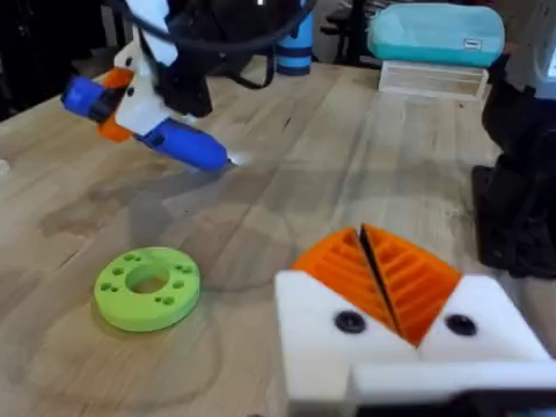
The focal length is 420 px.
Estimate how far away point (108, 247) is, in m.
0.429
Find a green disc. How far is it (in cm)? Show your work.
Pixel: (148, 284)
Endpoints: (94, 290), (199, 290)
Apparent size = 199 - 94 = 105 px
True size ≈ 8.8 cm
Depth = focal length * true size / apparent size = 420 * 8.8 / 105 = 35.2 cm
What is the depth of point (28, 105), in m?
2.364
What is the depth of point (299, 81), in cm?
85.0
